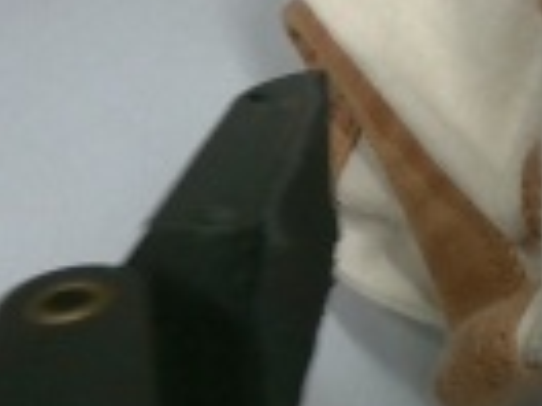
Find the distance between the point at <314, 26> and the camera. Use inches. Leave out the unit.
5.0
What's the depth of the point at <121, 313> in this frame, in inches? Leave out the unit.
2.7
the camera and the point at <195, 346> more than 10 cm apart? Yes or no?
no
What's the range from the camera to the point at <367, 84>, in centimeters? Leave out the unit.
12.1
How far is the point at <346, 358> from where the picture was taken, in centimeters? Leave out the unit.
13.1
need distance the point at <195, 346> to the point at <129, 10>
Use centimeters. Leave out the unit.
10.3
